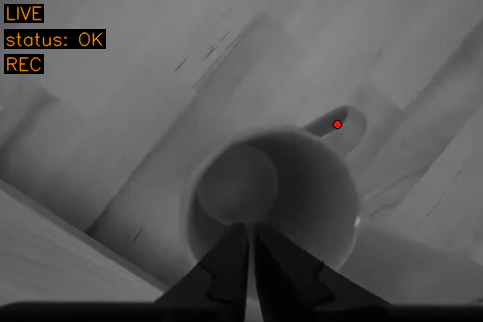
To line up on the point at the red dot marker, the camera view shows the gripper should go up.
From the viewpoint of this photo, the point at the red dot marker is 17.6 centimetres away.
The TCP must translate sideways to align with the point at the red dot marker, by 5.3 centimetres right.
